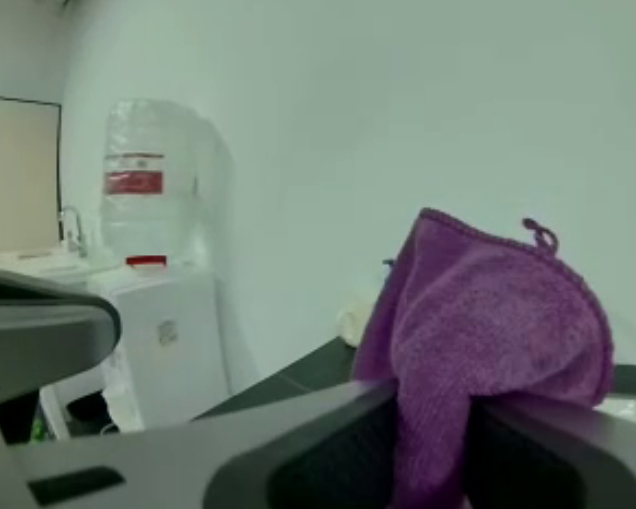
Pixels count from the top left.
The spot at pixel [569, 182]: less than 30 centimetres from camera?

Nope.

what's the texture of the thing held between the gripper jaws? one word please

fuzzy

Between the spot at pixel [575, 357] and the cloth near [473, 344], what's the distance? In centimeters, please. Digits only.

3.3

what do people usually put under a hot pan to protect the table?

a trivet

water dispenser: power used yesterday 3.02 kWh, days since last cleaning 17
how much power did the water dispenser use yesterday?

the water dispenser used 3.02 kWh yesterday.

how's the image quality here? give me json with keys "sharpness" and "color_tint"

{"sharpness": "a bit blurry", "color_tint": "greenish"}

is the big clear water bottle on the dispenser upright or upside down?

upside down

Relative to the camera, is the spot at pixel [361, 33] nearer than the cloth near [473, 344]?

Nope.

